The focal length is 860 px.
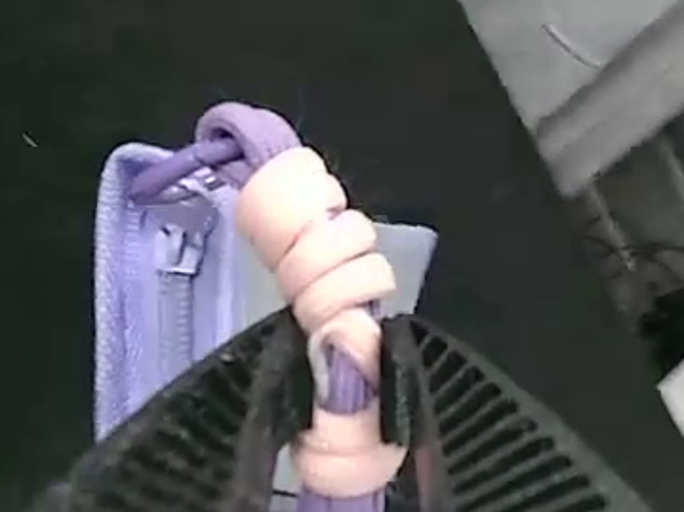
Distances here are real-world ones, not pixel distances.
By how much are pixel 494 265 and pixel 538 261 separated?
2.8 cm

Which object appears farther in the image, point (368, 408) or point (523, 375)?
point (523, 375)

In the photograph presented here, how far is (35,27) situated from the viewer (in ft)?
1.10

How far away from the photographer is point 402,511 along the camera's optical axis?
372 millimetres

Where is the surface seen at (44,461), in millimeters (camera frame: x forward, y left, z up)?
(314, 102, -71)

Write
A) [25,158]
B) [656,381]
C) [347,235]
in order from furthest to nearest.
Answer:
[656,381] → [25,158] → [347,235]

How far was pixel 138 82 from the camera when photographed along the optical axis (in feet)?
1.16

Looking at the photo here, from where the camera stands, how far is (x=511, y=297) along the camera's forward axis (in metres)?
0.42

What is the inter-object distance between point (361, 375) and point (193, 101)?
0.840 feet

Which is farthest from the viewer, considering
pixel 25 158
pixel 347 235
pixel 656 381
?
pixel 656 381

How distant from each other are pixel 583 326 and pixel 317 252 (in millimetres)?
340

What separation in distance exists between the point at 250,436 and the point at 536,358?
1.104 feet

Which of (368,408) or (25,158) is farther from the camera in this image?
(25,158)

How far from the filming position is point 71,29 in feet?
1.12

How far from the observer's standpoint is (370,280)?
129 millimetres

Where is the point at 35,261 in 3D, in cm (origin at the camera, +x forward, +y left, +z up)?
(32.4, 11.1, -0.2)

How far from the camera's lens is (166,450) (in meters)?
0.10

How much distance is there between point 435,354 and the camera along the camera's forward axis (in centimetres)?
12.0

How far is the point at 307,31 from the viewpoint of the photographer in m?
0.39

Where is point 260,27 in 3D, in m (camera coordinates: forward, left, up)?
(0.382, 0.036, 0.102)

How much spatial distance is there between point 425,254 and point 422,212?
0.066 ft

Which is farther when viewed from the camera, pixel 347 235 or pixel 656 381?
pixel 656 381

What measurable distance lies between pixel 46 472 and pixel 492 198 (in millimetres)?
233
